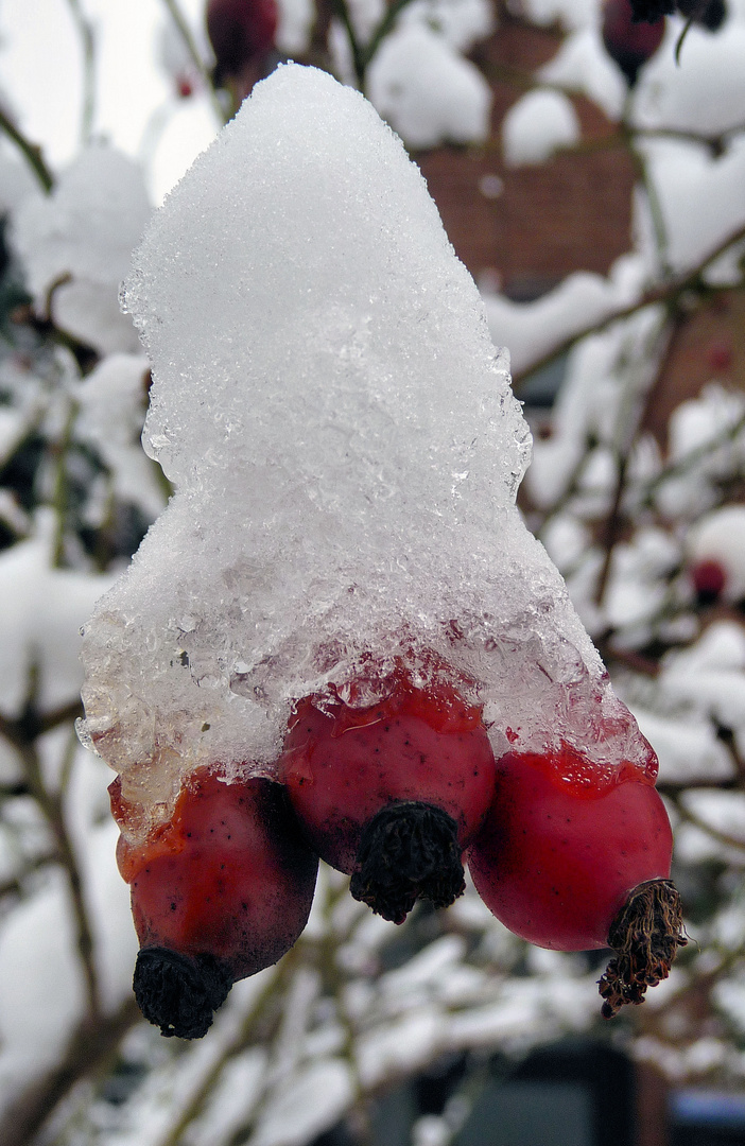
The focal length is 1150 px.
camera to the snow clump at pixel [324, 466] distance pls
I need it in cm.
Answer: ~8.2cm
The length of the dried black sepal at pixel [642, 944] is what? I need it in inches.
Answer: ~0.4in
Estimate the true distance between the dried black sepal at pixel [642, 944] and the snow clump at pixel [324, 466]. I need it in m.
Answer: ~0.043m
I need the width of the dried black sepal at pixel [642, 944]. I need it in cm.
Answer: ~0.5cm
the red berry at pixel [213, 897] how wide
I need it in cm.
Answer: ~1.4cm
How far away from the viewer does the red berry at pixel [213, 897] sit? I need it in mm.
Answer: ~85mm
